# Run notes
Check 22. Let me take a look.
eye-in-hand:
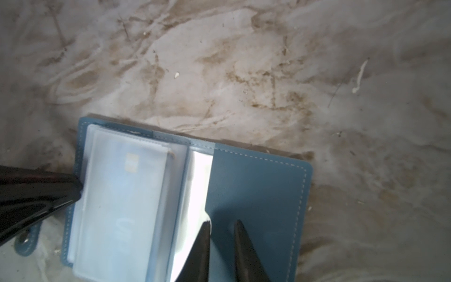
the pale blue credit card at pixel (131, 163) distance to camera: 10.3 centimetres
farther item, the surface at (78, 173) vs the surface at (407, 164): The surface at (78, 173)
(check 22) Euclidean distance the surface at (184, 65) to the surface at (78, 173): 10.7 centimetres
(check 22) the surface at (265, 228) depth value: 9.6 centimetres
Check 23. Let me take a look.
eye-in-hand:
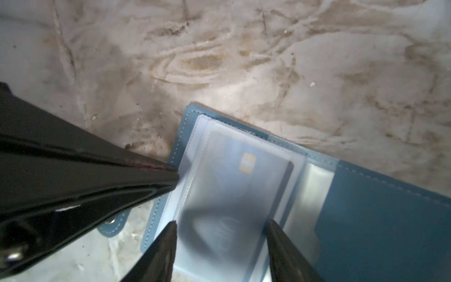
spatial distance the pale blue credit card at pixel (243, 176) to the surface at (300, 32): 9.3 centimetres
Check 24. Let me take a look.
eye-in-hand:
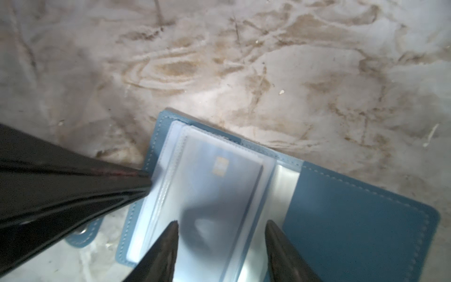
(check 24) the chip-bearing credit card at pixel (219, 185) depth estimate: 10.5 centimetres
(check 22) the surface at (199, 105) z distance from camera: 10.4 centimetres
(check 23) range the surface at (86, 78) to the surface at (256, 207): 14.8 centimetres
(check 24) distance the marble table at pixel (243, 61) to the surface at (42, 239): 14.3 centimetres
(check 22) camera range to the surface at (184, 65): 10.5 centimetres
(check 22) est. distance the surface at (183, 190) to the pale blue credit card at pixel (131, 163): 3.7 centimetres
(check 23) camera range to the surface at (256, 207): 9.8 centimetres
